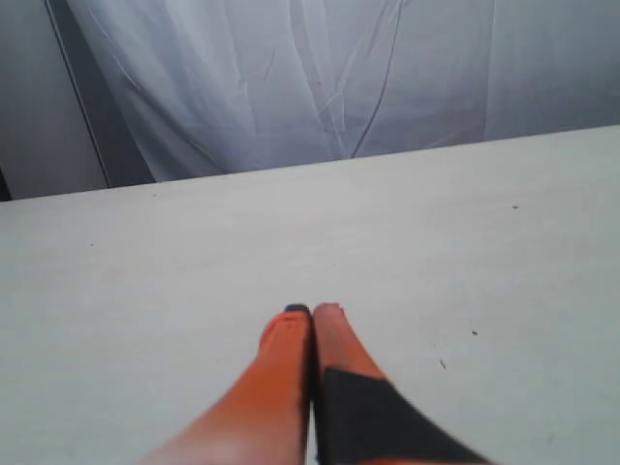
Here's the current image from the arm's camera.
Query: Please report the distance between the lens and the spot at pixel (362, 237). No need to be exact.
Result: 52 cm
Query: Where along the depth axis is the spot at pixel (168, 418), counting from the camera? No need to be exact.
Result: 34 cm
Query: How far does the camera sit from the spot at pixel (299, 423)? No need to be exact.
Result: 7 cm
